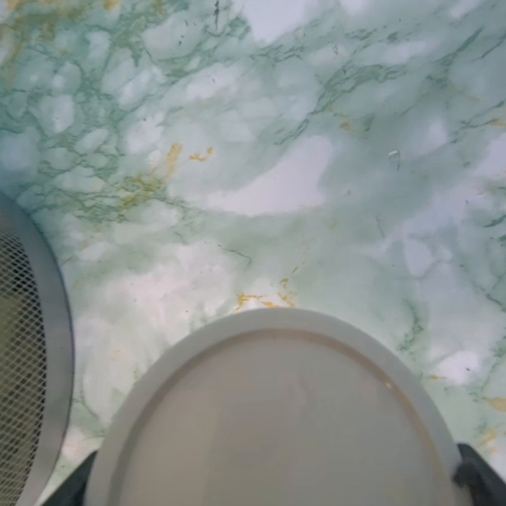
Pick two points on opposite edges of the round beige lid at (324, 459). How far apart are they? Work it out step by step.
Physical span ≈ 7.3 cm
Endpoints: (95, 459), (460, 459)
Span in pixels = 460 - 95 = 365 px
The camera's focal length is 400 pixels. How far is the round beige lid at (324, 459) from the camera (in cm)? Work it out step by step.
Distance from the camera = focal length × physical span / span in pixels = 400 × 7.3 / 365 = 8.0 cm
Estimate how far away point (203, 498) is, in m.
0.08
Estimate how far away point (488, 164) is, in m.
0.16
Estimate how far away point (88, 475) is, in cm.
8.4
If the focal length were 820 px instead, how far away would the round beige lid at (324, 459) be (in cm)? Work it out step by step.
Distance from the camera = focal length × physical span / span in pixels = 820 × 7.3 / 365 = 16.4 cm
